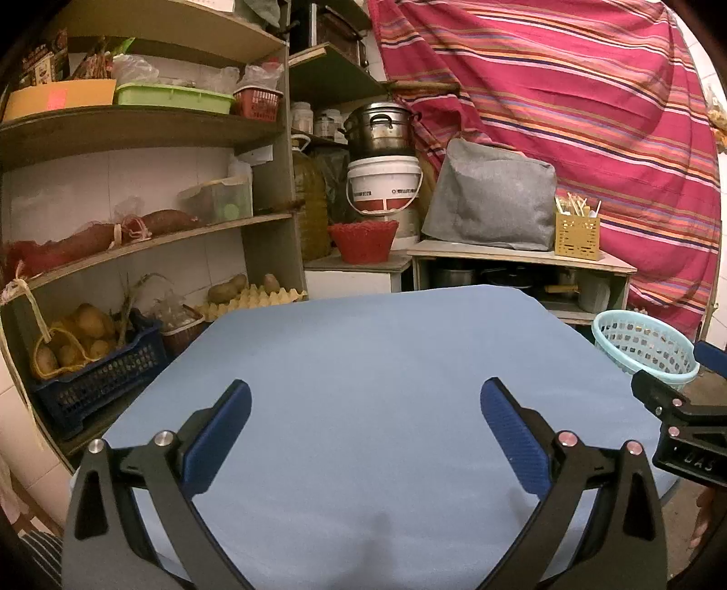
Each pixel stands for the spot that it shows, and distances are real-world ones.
[INFO] the spot at pixel <315, 77> to the spot at pixel <203, 142> straight line: 51.5 cm
[INFO] deeper object, the spot at pixel <410, 459> vs the spot at pixel <440, 100>: the spot at pixel <440, 100>
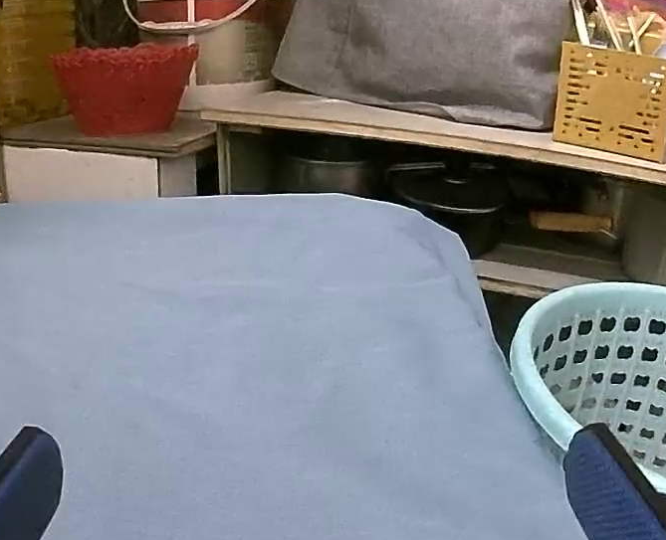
[INFO] the spot at pixel <348, 287> to the spot at pixel <54, 414> straight line: 24.0 cm
[INFO] deeper object, the spot at pixel <309, 261> vs the spot at pixel <54, 414>: the spot at pixel <309, 261>
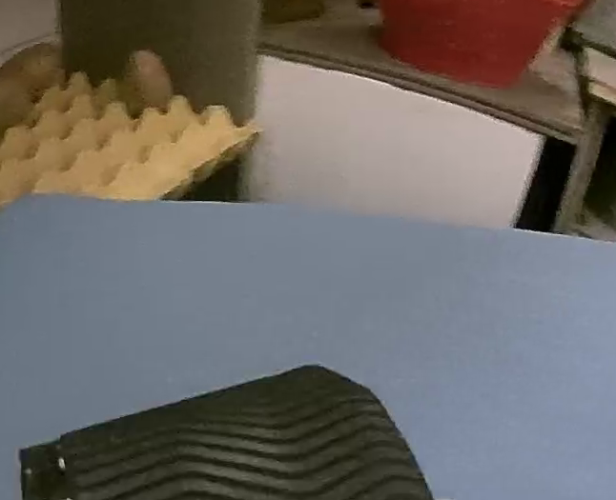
[INFO] the spot at pixel <171, 168> to the spot at pixel <201, 384> straight line: 30.5 cm
[INFO] deeper object, the spot at pixel <408, 170> vs the spot at pixel <171, 168>: the spot at pixel <408, 170>
